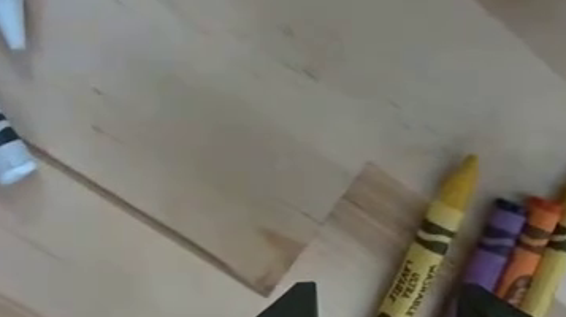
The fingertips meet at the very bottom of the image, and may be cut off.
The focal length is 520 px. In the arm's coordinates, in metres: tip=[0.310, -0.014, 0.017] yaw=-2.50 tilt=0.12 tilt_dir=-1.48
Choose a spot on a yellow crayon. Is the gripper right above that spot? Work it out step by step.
Yellow crayon: pixel (427, 251)
Going straight down, the gripper lands at: (385, 272)
Offset right in the picture ≈ 0.010 m
Offset up in the picture ≈ 0.007 m
Picture right, in the arm's axes = (cos(yaw), sin(yaw)) = (cos(-2.50), sin(-2.50)) = (-0.801, -0.598)
Picture up, in the arm's axes = (-sin(yaw), cos(yaw)) = (0.598, -0.801)
Move = offset right × picture right + offset up × picture up = 0.010 × (-0.801, -0.598) + 0.007 × (0.598, -0.801) = (-0.004, -0.012) m
Goal = tip + move = (0.310, -0.014) + (-0.004, -0.012) = (0.306, -0.026) m
Distance to move = √((-0.004)² + (-0.012)²) = 0.013 m
Lined up (within 0.02 m)? 0.013 < 0.02, so yes
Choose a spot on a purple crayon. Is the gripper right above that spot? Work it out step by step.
Purple crayon: pixel (504, 222)
Going straight down, the gripper lands at: (385, 272)
Offset right in the picture ≈ 0.030 m
Offset up in the picture ≈ 0.014 m
Picture right, in the arm's axes = (cos(yaw), sin(yaw)) = (cos(-2.50), sin(-2.50)) = (-0.801, -0.598)
Picture up, in the arm's axes = (-sin(yaw), cos(yaw)) = (0.598, -0.801)
Move = offset right × picture right + offset up × picture up = 0.030 × (-0.801, -0.598) + 0.014 × (0.598, -0.801) = (-0.016, -0.029) m
Goal = tip + move = (0.310, -0.014) + (-0.016, -0.029) = (0.294, -0.043) m
Distance to move = √((-0.016)² + (-0.029)²) = 0.033 m
Lined up (within 0.02 m)? 0.033 ≥ 0.02, so no
